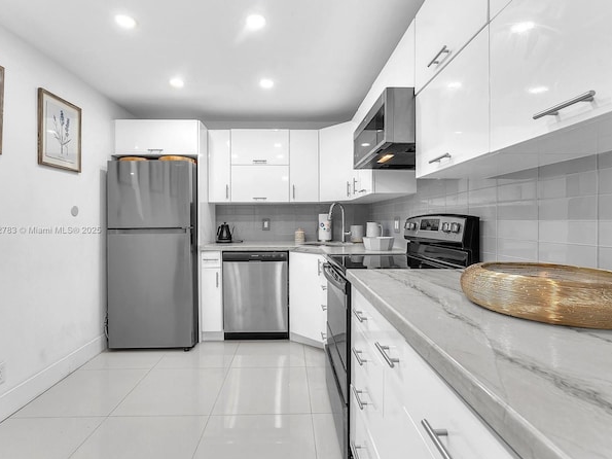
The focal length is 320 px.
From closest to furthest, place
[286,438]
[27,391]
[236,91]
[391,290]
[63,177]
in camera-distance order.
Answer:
[391,290] → [286,438] → [27,391] → [63,177] → [236,91]

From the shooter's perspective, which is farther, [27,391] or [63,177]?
[63,177]

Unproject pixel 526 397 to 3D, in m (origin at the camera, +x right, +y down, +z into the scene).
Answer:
(0.27, 0.21, 0.41)

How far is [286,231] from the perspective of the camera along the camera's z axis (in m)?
3.80

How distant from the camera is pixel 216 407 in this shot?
6.47ft

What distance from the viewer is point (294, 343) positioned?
3.07 metres

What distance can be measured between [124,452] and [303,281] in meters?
1.77

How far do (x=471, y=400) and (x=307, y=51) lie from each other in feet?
7.64

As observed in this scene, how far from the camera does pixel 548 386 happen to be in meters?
0.44

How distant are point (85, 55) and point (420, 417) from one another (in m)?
2.90

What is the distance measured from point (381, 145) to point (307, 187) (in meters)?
1.82

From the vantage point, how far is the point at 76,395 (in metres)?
2.13

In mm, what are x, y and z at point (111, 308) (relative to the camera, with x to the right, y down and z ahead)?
(-1763, 713, 2865)

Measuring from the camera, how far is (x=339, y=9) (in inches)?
71.1

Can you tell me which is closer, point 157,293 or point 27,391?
point 27,391

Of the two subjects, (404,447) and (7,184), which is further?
(7,184)

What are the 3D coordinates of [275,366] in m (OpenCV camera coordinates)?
(-0.25, 1.09, 2.54)

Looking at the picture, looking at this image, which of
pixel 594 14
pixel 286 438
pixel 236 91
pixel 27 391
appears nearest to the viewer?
pixel 594 14

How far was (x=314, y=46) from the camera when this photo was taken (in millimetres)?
2180

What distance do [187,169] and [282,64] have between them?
124cm

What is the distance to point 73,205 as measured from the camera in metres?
2.50

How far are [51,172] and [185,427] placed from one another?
1.98 metres

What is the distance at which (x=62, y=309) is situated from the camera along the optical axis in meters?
2.37
